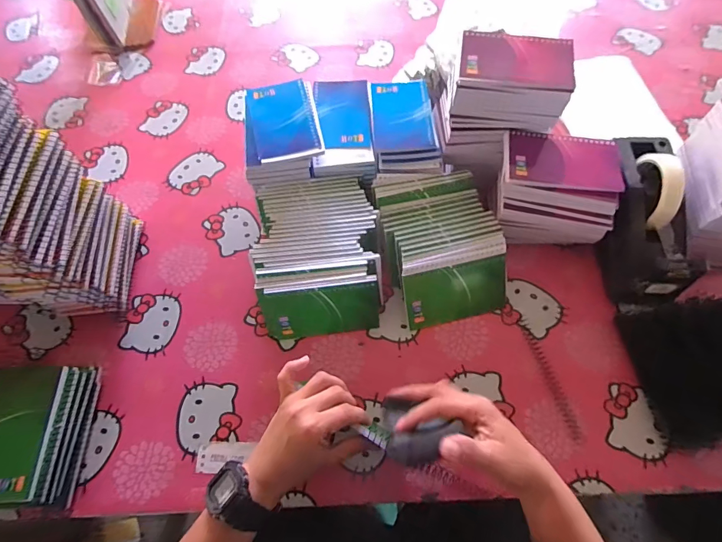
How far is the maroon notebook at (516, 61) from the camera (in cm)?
46.8
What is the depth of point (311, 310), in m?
0.480
